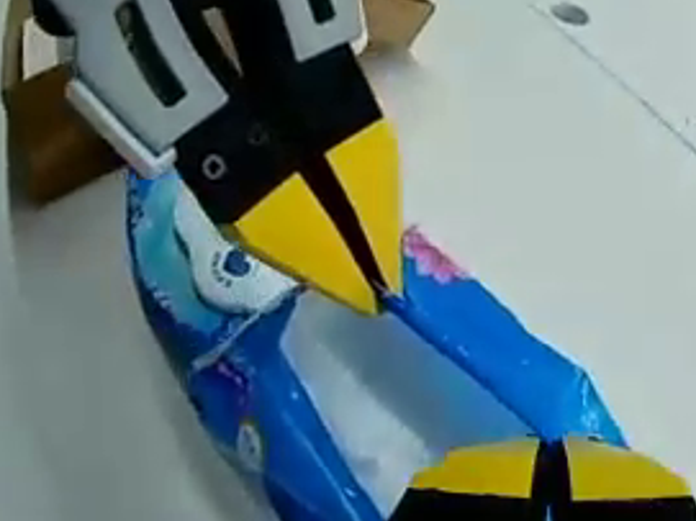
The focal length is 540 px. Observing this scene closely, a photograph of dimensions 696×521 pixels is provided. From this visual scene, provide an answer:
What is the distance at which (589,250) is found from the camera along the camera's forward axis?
0.312m

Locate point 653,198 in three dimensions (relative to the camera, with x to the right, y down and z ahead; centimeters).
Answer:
(21.1, -4.1, 33.2)

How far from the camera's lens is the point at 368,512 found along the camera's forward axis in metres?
0.130

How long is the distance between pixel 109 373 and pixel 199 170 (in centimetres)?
20.2

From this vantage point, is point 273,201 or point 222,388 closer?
point 273,201

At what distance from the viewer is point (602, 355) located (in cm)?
27.3

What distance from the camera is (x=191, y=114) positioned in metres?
0.116

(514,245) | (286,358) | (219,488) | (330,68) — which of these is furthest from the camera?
(514,245)

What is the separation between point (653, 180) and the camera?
341 millimetres

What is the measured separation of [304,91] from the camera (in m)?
0.127

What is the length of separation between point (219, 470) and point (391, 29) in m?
0.306

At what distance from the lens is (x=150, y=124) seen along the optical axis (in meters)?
0.113

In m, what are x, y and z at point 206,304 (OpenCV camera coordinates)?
(-0.070, 0.022, 0.260)

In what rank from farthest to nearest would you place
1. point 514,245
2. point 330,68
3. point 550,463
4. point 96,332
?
1. point 514,245
2. point 96,332
3. point 330,68
4. point 550,463

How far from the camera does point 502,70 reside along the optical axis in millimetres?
402

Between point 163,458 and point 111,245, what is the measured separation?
13.1 centimetres

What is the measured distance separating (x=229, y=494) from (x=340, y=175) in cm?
18.3

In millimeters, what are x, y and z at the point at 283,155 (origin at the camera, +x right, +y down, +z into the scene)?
(-15, -23, 124)

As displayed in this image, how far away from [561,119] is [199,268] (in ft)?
0.920

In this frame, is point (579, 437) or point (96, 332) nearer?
point (579, 437)

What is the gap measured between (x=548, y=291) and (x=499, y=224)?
5.3cm

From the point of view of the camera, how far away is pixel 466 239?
0.317m

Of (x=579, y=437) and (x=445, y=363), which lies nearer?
(x=579, y=437)
